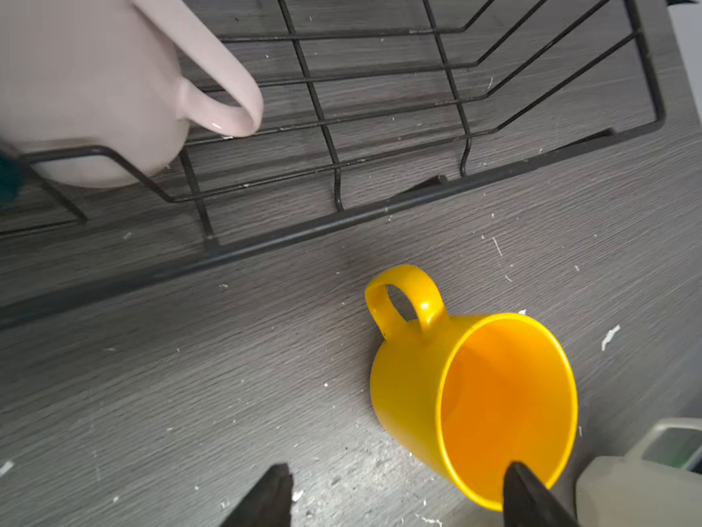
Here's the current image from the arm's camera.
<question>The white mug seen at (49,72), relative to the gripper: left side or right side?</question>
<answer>left</answer>
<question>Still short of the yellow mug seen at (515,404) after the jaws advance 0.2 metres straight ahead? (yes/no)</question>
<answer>no</answer>
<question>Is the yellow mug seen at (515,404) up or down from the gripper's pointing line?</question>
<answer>down</answer>
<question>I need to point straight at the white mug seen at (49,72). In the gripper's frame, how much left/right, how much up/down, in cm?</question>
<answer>9.7 centimetres left, then 9.6 centimetres up</answer>
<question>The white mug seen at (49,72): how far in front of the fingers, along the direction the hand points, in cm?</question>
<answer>around 5.2 centimetres</answer>
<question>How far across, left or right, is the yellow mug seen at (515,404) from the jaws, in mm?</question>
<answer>72 millimetres right</answer>
